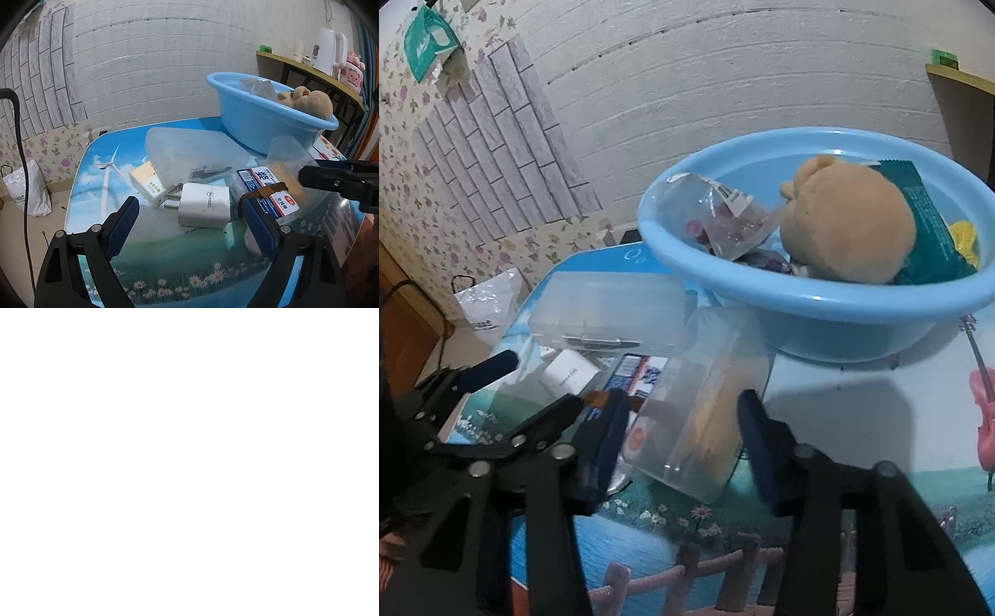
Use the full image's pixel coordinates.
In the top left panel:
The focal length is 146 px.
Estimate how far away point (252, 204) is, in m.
0.094
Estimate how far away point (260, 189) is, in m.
0.124
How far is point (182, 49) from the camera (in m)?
0.499
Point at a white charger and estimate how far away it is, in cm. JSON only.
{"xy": [205, 205], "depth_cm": 12.0}
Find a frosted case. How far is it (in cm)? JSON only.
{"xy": [189, 157], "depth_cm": 12.3}
